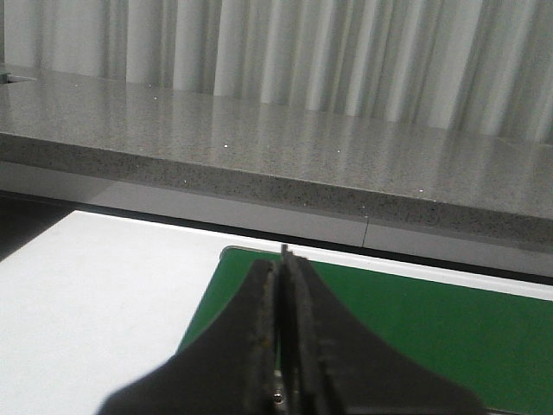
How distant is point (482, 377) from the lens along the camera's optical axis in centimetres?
29.5

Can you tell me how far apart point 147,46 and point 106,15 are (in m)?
0.130

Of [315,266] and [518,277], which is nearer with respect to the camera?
[315,266]

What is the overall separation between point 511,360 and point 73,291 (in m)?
0.402

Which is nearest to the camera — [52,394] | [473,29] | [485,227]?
[52,394]

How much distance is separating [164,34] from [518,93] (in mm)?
947

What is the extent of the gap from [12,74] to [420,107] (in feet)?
3.373

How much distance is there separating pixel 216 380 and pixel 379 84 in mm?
1154

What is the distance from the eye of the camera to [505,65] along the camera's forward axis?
108.7 cm

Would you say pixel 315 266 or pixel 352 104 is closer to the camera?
pixel 315 266

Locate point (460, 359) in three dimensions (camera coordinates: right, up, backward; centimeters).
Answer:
(13.3, -12.4, -31.1)

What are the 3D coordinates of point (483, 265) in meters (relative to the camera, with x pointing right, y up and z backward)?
(0.287, -0.108, -0.594)

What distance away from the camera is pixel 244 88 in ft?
3.741

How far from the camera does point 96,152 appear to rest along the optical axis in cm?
58.6

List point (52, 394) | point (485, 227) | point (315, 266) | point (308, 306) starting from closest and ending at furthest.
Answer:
point (308, 306) < point (52, 394) < point (315, 266) < point (485, 227)

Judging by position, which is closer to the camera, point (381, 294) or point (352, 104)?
point (381, 294)

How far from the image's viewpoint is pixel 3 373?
0.331m

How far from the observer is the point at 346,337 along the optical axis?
3.03 inches

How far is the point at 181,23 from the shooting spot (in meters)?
1.049

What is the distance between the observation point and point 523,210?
1.849ft

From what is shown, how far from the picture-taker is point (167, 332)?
398 millimetres

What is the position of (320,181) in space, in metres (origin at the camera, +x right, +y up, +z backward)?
(0.058, 0.010, -0.570)

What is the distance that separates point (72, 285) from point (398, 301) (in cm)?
32.9
